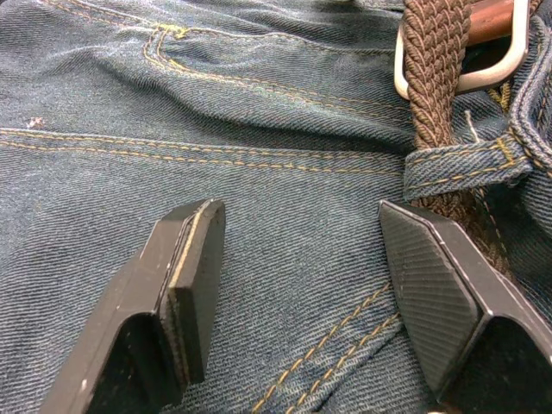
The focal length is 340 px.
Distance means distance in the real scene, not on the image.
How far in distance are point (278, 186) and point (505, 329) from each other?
0.253 feet

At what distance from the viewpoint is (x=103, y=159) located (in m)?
0.13

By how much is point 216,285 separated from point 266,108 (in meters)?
0.07

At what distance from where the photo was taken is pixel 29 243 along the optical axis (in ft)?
0.35

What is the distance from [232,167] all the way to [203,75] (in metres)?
0.05

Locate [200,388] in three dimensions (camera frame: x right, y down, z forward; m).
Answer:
(-0.018, 0.043, 0.081)

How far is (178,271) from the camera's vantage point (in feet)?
0.22

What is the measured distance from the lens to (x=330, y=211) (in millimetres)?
111

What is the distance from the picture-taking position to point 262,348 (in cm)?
8.9

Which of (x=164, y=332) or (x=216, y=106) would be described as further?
(x=216, y=106)

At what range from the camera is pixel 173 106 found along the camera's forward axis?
0.451 feet

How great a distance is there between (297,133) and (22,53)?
0.15 m

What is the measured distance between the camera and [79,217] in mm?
111

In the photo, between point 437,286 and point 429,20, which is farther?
point 429,20

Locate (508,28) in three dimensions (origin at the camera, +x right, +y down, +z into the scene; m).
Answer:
(0.070, -0.054, 0.100)

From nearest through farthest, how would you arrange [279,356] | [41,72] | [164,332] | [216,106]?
[164,332] < [279,356] < [216,106] < [41,72]

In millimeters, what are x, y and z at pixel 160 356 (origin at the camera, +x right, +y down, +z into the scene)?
(-23, 30, 67)

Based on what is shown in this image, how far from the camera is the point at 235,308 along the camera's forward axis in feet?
0.31

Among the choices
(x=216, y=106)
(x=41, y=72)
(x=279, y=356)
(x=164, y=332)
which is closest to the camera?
(x=164, y=332)

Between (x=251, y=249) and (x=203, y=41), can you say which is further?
(x=203, y=41)

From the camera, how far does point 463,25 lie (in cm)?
11.1

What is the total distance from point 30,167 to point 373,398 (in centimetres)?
13.9

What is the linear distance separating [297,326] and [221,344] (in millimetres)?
21
